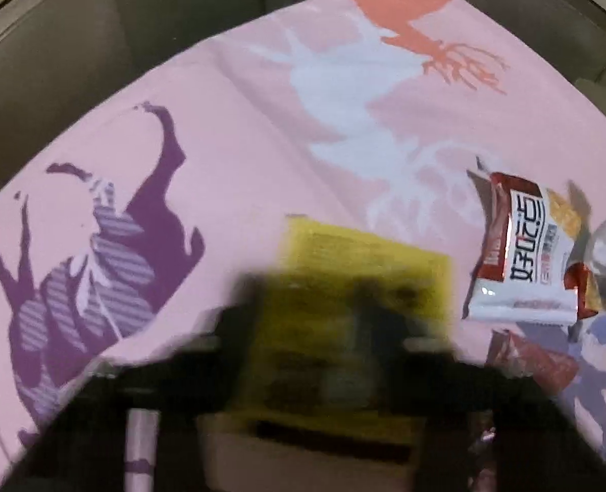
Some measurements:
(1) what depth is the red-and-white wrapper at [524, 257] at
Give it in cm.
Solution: 12.4
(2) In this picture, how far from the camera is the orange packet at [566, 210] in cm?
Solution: 12.3
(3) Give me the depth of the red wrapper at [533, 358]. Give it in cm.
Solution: 12.6
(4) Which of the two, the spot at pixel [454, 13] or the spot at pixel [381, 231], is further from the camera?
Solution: spot at pixel [454, 13]
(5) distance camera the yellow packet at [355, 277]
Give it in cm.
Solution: 13.8
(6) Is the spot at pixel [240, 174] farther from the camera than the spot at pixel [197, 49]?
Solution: no
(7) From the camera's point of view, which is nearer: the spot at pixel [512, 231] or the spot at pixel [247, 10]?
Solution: spot at pixel [512, 231]
